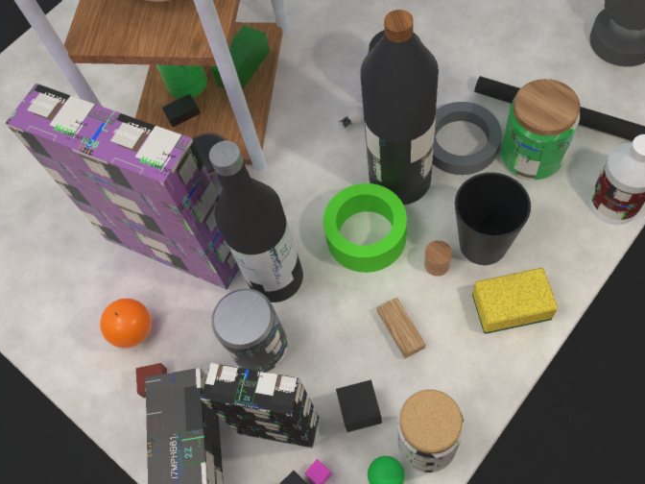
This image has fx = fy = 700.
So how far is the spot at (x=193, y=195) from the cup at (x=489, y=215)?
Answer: 399 millimeters
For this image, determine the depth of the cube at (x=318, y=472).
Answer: 806 millimeters
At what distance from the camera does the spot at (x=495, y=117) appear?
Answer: 993 millimeters
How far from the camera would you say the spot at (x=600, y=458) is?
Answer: 1478 millimeters
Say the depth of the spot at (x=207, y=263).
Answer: 874 millimeters
